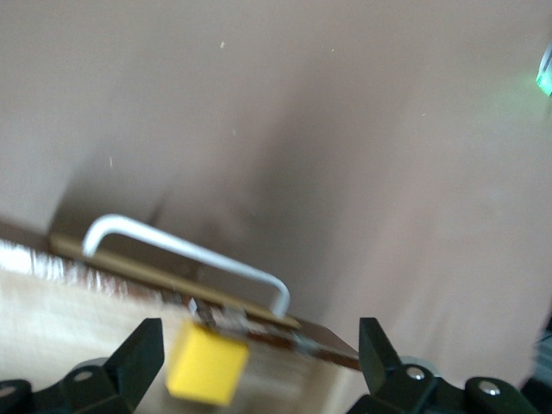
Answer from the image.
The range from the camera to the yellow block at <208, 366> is 26cm.
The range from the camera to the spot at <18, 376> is 27cm.
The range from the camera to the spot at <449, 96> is 51cm.
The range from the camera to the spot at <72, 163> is 36cm.
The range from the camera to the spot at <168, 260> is 40cm.
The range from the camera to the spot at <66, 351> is 27cm.
